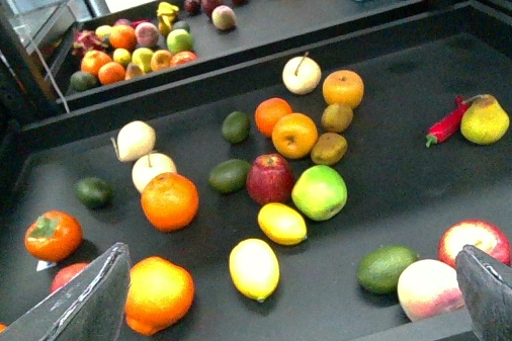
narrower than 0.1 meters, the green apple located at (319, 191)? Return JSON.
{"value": true}

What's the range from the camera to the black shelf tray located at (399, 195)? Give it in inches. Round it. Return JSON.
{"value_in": 26}

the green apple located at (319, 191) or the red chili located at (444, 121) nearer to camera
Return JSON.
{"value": "green apple"}

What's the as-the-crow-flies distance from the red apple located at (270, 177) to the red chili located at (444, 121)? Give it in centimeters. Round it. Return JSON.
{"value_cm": 34}

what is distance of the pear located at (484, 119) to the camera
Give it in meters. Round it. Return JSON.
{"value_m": 0.66}

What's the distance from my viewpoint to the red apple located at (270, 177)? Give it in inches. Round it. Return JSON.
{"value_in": 26}

